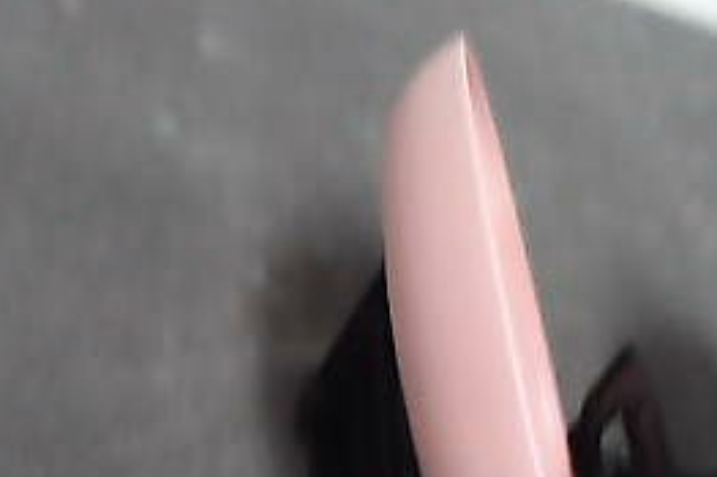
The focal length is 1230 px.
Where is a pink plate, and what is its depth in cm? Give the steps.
Location: (470, 328)
Edge pixels: (413, 427), (557, 394)
Size in pixels = √((557 - 413)² + (427 - 394)²) = 148 px
Actual size ≈ 3.1 cm
Distance from the camera = focal length · actual size / size in pixels = 1230 · 3.1 / 148 = 25.8 cm
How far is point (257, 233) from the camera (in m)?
0.488
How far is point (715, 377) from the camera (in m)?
0.537
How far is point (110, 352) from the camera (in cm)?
42.1
